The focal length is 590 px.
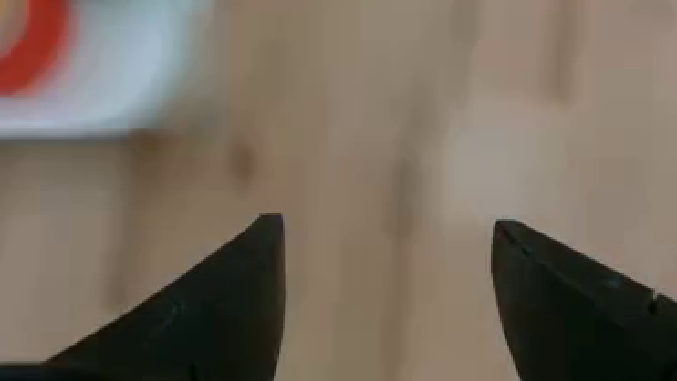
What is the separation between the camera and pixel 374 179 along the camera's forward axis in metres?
0.269

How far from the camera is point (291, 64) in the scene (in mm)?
276

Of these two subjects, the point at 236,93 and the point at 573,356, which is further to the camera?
the point at 236,93

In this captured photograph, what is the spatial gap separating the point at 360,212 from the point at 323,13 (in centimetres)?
9.7

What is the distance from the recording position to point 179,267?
267mm

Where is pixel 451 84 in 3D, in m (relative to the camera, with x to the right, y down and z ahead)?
(0.053, -0.049, 0.273)

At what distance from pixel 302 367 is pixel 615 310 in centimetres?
20.5

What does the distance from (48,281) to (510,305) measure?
234mm

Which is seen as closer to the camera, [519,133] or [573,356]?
[573,356]

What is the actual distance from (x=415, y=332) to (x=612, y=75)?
0.149 m

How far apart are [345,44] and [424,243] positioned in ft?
0.326

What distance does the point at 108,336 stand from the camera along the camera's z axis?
6.4 centimetres

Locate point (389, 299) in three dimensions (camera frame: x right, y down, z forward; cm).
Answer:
(2.2, 4.7, 26.3)

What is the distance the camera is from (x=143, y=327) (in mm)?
66

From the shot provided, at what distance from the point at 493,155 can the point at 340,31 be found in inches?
3.63

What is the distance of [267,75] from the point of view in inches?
10.86

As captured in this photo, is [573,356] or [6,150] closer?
[573,356]

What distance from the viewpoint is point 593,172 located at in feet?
0.873

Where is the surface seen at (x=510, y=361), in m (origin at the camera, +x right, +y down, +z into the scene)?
(0.073, 0.073, 0.258)

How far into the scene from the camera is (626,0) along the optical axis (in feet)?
0.901

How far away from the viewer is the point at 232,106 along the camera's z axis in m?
0.274
